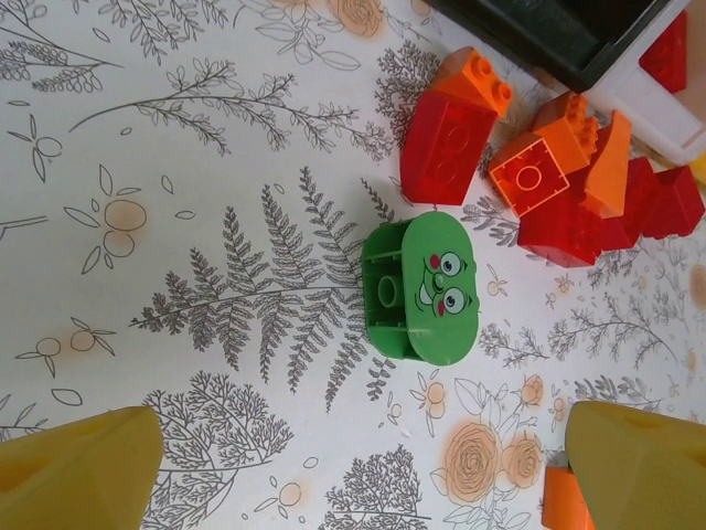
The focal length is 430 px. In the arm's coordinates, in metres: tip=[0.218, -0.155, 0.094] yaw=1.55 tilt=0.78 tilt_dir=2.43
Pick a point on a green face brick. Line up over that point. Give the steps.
Green face brick: at (425, 290)
Going straight down, the gripper lands at: (247, 379)
Offset right in the picture ≈ 0.061 m
Offset up in the picture ≈ 0.033 m
Picture right, in the arm's axes = (cos(yaw), sin(yaw)) = (cos(1.55), sin(1.55)) = (0.021, 1.000)
Picture up, in the arm's axes = (-sin(yaw), cos(yaw)) = (-1.000, 0.021)
Move = offset right × picture right + offset up × picture up = 0.061 × (0.021, 1.000) + 0.033 × (-1.000, 0.021) = (-0.032, 0.062) m
New position = tip + move = (0.218, -0.155) + (-0.032, 0.062) = (0.186, -0.093) m
Length of the move = √((-0.032)² + 0.062²) = 0.070 m
Lined up before moving (within 0.02 m)? 0.070 ≥ 0.02, so no
